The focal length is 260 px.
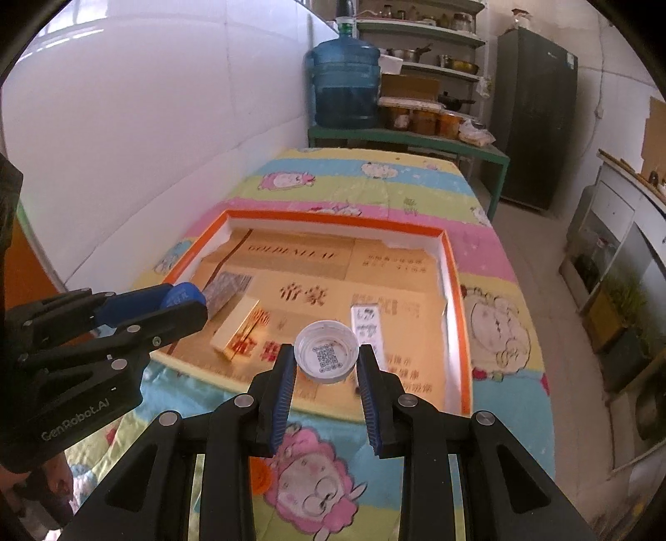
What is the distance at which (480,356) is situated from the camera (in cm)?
20.2

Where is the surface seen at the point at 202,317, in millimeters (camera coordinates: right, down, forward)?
(-70, 18, 130)

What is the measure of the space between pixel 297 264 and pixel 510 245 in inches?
56.46

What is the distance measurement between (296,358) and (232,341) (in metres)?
0.111

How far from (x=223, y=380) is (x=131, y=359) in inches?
3.88

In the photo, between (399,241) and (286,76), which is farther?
(286,76)

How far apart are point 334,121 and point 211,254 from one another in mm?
831

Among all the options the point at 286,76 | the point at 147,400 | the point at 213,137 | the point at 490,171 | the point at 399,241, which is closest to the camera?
the point at 147,400

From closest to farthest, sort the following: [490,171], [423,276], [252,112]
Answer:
[423,276], [252,112], [490,171]

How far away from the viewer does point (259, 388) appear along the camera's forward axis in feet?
0.281

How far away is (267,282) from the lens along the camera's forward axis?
267 mm

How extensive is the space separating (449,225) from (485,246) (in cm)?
6.7

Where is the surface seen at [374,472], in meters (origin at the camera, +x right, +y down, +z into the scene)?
(0.032, 0.130, 0.141)

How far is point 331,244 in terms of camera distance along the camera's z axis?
12.55 inches

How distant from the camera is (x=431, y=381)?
0.188 m

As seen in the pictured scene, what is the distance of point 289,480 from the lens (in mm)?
138

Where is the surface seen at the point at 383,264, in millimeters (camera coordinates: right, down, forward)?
(63, -23, 288)

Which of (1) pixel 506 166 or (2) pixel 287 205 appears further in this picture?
(1) pixel 506 166

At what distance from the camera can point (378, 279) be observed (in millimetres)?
269

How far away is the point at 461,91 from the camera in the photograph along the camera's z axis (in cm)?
144.3

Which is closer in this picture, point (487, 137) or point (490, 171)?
point (487, 137)

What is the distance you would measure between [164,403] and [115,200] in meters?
0.255

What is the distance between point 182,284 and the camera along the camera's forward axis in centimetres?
14.4
